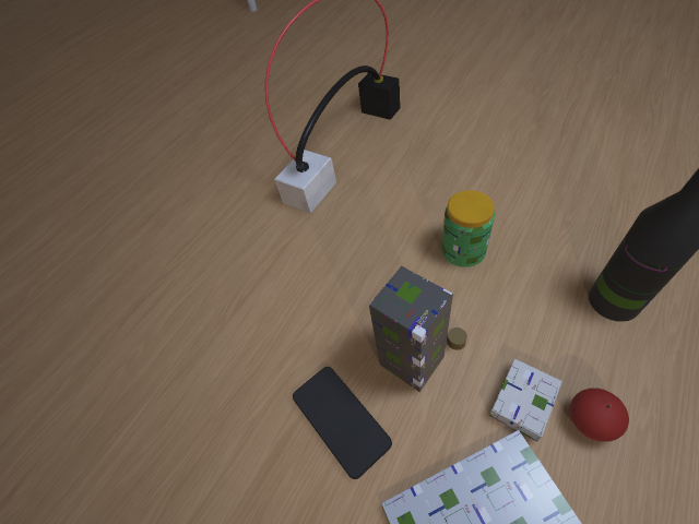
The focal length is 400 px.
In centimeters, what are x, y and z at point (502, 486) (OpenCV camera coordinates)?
(19.8, 28.9, 52.0)

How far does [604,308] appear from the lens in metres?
0.64

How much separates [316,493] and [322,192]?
1.868 feet

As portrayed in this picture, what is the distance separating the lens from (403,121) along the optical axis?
1.01 meters

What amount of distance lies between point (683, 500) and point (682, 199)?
0.37 metres

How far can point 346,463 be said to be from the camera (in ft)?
1.85

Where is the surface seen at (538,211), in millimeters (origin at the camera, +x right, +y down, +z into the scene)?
(371, -99, 790)

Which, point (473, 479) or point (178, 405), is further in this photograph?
point (178, 405)

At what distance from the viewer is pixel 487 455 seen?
1.780ft

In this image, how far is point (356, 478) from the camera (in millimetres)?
553

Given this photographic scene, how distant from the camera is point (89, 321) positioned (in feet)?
2.55

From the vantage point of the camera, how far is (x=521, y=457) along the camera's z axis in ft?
1.76

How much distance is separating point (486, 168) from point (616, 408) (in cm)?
53.6

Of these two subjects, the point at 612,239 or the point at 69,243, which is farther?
the point at 69,243

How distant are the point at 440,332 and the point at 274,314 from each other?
12.72 inches

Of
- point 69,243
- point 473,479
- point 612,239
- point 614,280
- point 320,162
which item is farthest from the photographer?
point 69,243

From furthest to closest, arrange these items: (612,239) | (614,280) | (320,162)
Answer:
1. (320,162)
2. (612,239)
3. (614,280)

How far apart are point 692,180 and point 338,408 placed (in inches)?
20.98

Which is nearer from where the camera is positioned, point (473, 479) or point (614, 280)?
point (473, 479)

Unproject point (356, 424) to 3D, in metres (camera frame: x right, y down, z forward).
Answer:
(0.010, 0.238, 0.593)

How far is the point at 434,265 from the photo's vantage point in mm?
748

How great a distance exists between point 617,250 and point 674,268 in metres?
0.07

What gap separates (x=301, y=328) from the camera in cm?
70.8
